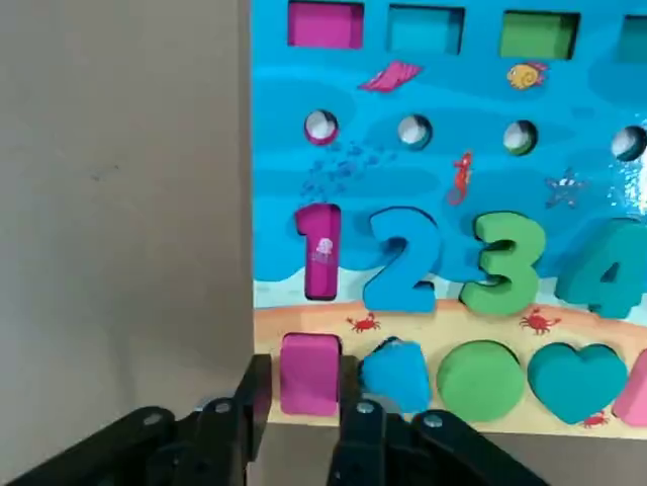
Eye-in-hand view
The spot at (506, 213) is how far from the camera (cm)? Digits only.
14.5
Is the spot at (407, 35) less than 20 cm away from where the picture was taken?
yes
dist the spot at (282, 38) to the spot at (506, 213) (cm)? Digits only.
10.1
